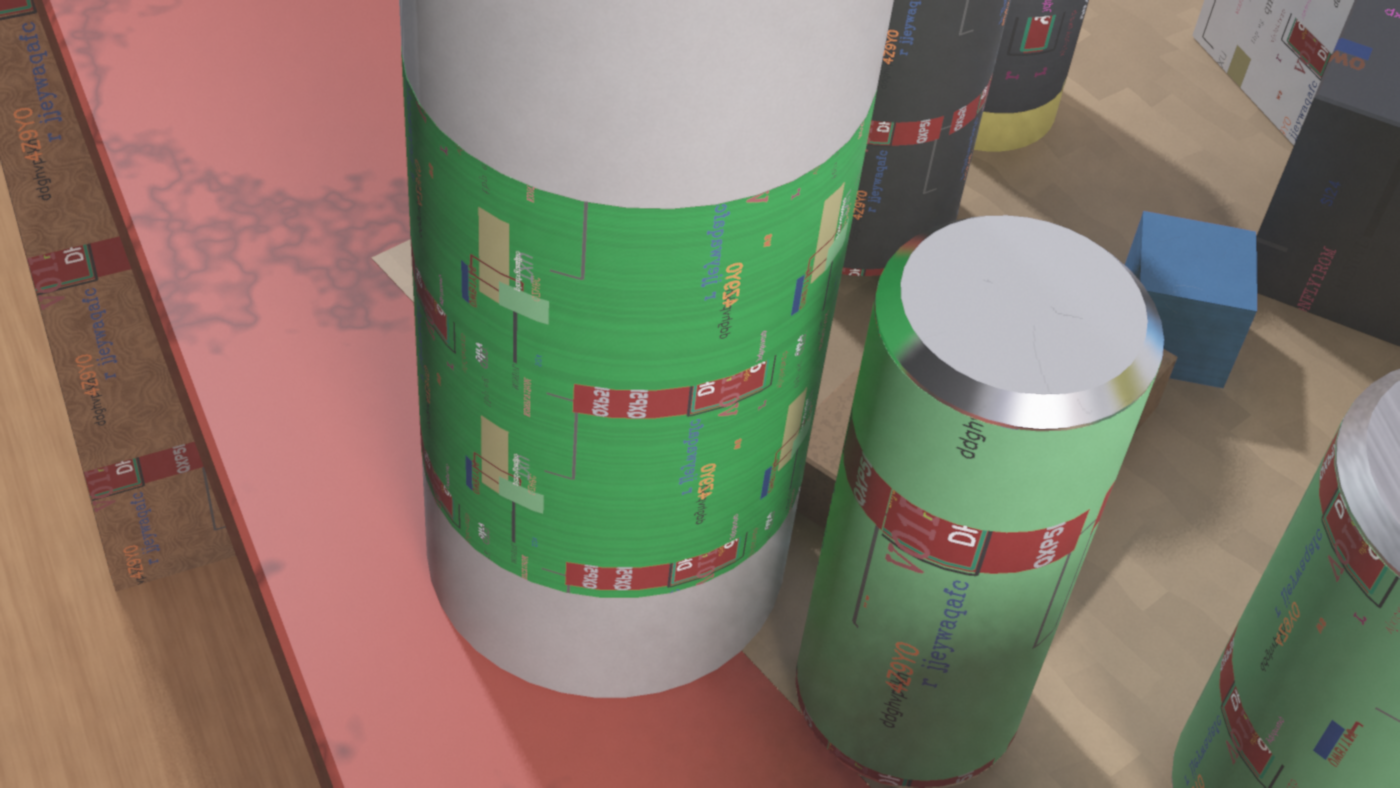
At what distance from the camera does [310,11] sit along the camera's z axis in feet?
1.949

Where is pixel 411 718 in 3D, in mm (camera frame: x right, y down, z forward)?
(-65, 74, 431)

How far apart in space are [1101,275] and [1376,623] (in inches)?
3.12

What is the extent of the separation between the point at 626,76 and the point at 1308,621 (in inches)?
6.58

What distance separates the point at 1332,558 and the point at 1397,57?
0.688 feet

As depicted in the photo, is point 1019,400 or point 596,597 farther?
point 596,597

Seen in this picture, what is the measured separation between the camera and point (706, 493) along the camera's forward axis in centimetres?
38.8

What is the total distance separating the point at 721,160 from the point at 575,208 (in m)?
0.027

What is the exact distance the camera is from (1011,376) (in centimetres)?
33.2

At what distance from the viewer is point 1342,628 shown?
0.349 meters

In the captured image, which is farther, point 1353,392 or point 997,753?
point 1353,392

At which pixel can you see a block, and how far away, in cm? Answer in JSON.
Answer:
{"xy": [1198, 291], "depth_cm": 49.8}

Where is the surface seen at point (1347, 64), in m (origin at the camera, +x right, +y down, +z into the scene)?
(0.171, -0.087, 0.501)

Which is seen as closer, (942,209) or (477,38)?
(477,38)

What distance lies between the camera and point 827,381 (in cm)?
50.8

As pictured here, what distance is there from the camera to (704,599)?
0.418 metres

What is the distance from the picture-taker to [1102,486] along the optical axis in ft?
1.164

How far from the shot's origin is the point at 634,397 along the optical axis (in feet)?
1.178
